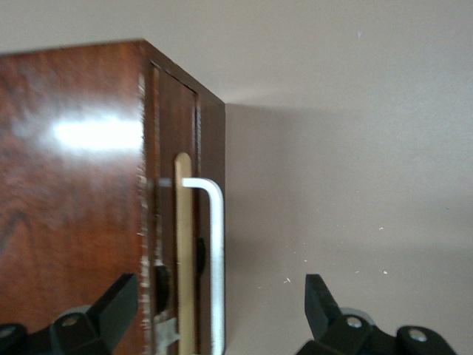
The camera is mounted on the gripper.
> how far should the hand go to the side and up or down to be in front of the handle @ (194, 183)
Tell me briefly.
Correction is 25 mm left and 54 mm up.
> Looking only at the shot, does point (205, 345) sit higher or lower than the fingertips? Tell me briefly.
Point (205, 345) is lower in the shot.
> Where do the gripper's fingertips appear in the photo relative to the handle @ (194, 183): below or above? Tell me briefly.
In the photo, the gripper's fingertips are below the handle @ (194, 183).
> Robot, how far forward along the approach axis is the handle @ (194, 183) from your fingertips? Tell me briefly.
Still 70 mm.
